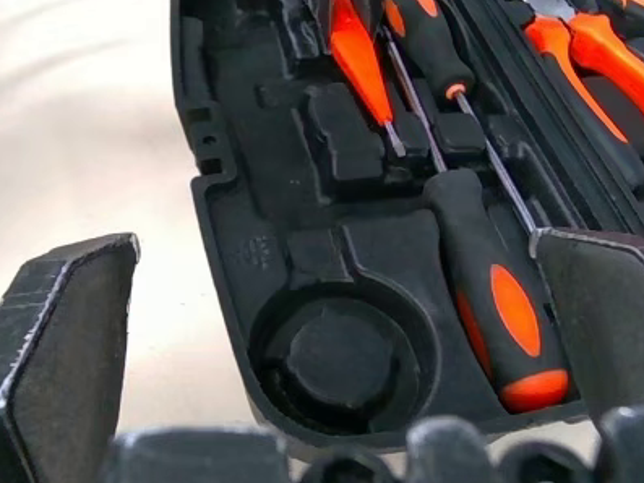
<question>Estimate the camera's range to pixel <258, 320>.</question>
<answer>Around 20.1 cm.</answer>
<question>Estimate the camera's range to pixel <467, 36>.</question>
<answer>Around 29.7 cm.</answer>
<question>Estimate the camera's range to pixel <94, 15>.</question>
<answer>Around 31.3 cm.</answer>
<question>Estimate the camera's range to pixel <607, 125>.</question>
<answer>Around 26.4 cm.</answer>
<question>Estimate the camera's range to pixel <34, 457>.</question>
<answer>Around 6.1 cm.</answer>
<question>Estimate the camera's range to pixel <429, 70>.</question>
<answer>Around 28.4 cm.</answer>
